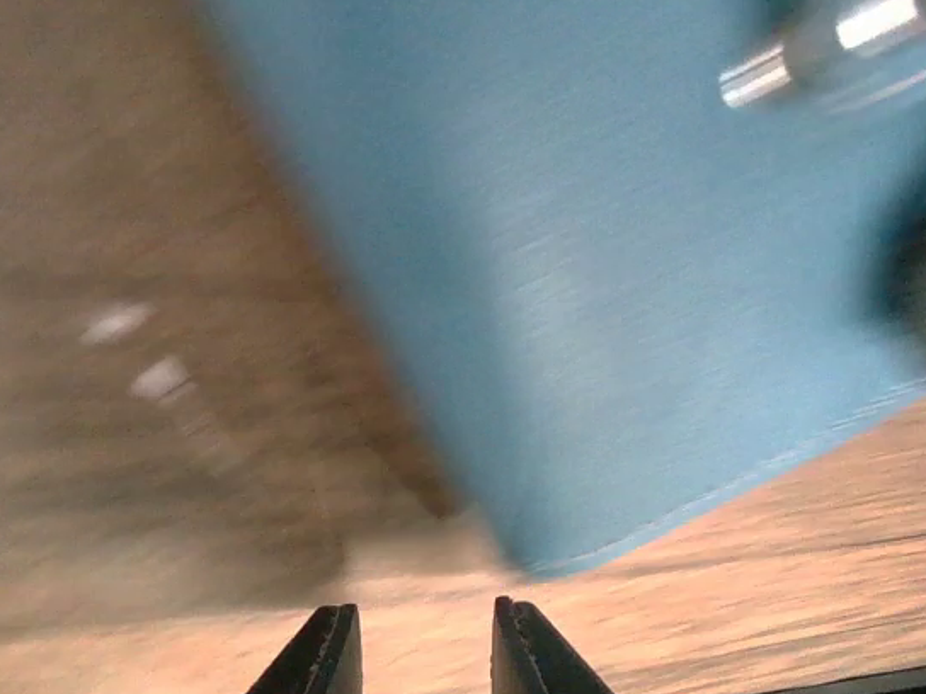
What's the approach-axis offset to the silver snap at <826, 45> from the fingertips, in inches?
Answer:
0.5 in.
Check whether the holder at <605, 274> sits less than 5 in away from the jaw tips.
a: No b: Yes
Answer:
b
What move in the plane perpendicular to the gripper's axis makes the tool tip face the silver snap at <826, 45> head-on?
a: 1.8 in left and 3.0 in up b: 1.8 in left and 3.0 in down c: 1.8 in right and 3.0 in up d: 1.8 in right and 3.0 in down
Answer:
c
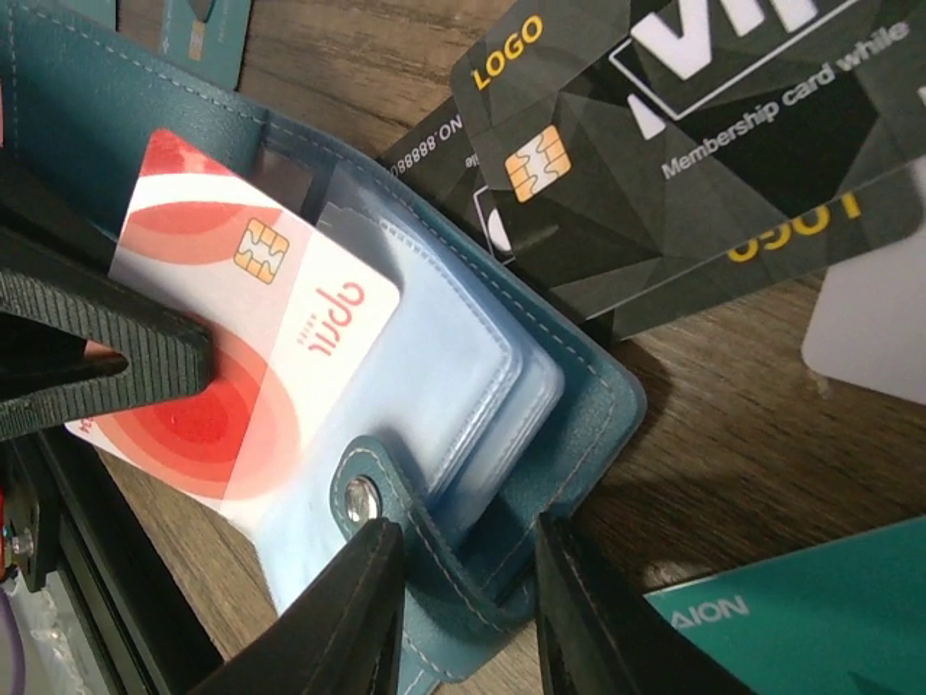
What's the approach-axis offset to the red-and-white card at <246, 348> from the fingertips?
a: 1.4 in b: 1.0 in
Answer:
a
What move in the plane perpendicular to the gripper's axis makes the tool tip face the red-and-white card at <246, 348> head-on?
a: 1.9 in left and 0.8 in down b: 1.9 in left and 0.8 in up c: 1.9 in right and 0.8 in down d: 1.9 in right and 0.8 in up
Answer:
b
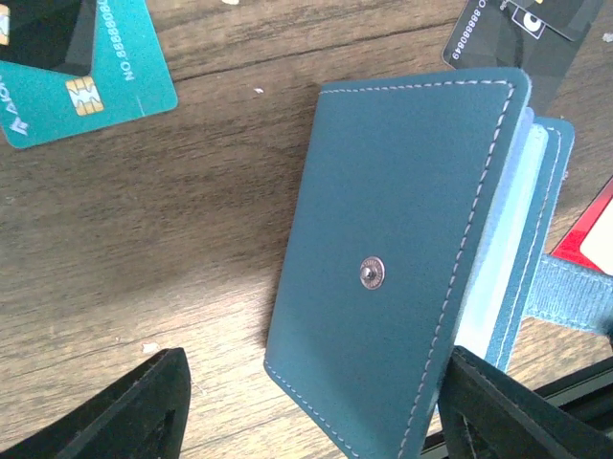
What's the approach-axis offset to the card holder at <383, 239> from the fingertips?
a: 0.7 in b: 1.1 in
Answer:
a
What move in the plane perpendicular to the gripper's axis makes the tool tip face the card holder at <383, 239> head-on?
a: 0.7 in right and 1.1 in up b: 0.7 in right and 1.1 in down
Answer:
a
